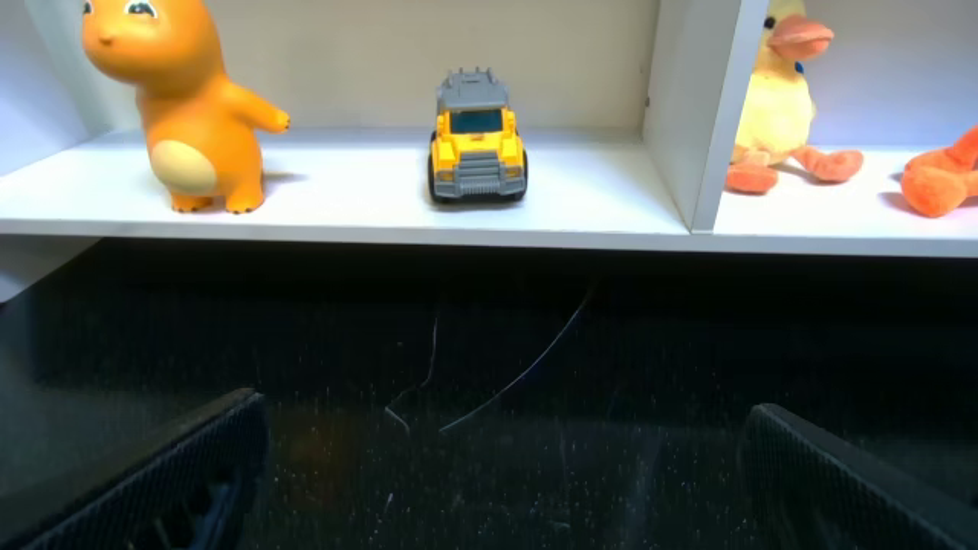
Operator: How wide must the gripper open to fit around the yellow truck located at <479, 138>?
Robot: Approx. 5.3 centimetres.
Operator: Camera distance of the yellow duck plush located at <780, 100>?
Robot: Approx. 32.3 centimetres.
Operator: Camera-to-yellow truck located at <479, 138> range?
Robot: Approx. 30.1 centimetres.
